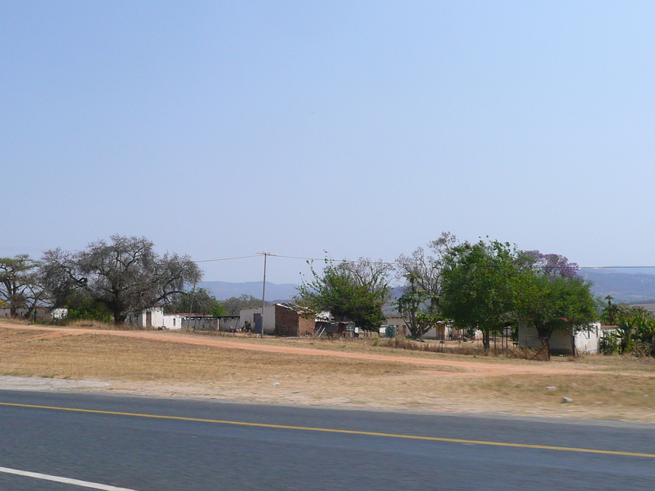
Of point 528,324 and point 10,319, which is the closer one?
point 528,324

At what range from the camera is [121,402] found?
16100mm

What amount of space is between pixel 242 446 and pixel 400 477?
2.87m

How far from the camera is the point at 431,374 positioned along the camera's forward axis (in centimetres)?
2812

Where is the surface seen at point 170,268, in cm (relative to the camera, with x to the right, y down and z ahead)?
(-1522, 225, 6679)

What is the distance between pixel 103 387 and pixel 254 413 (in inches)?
334

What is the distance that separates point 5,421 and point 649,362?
39.9 meters

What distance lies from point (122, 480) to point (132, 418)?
18.4ft

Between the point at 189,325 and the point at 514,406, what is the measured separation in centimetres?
6522

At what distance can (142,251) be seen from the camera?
66378 mm

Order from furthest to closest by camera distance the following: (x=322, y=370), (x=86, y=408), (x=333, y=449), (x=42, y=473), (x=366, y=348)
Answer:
(x=366, y=348), (x=322, y=370), (x=86, y=408), (x=333, y=449), (x=42, y=473)

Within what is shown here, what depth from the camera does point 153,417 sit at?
12981 mm

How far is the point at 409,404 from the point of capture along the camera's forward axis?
16425mm

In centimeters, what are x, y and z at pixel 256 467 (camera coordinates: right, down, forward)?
(-84, 261, 813)

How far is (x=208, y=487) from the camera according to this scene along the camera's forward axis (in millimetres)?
7126

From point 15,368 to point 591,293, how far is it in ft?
131

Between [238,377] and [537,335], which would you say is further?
[537,335]

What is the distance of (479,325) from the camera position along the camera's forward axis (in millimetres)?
50229

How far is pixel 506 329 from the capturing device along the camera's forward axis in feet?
200

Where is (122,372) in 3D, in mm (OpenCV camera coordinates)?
(-7895, 4904, 26607)

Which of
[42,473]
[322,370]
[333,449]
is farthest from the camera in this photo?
[322,370]

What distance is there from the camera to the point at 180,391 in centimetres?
1949
